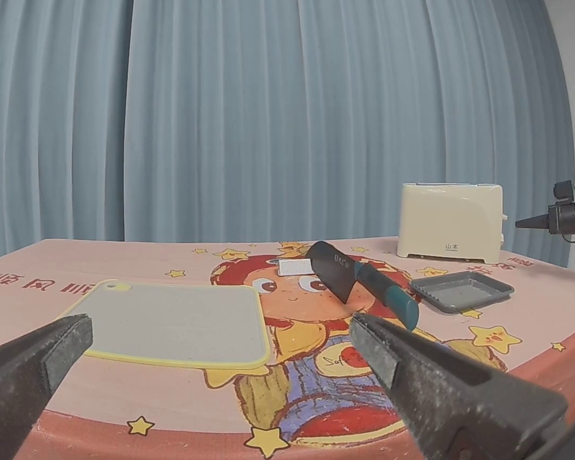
Estimate how far from the lens point (177, 20) is. Answer in m.
Answer:
0.964
Is point (344, 402) located more distant from the camera compared to point (211, 193)?
Answer:
Nope
Estimate depth: point (215, 349). Answer in m.
Answer:
0.280
Depth to point (397, 125), please. Answer in m.
Answer:
1.351
